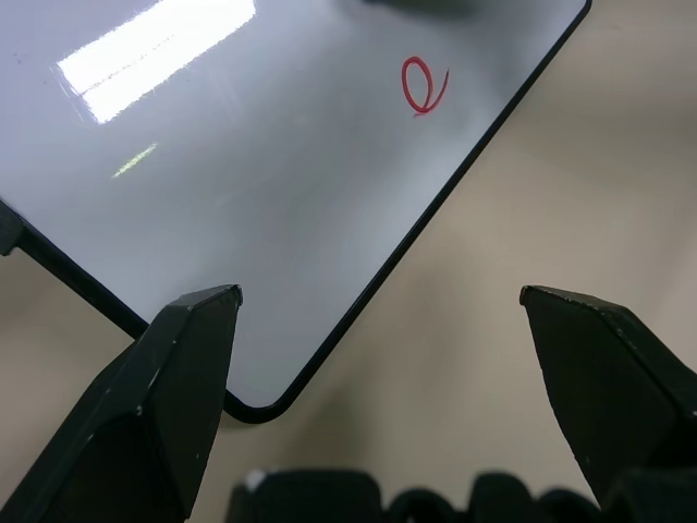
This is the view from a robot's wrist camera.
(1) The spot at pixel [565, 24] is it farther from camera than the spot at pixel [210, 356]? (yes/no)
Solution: Yes.
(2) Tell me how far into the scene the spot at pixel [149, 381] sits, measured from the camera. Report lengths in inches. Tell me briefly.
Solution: Somewhere near 2.4in.
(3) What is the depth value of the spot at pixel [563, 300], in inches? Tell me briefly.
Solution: About 3.4in from the camera.
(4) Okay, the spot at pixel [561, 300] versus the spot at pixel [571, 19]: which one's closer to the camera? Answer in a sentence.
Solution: That's the spot at pixel [561, 300].
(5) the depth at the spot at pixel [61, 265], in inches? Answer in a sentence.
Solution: The depth is 4.2in.
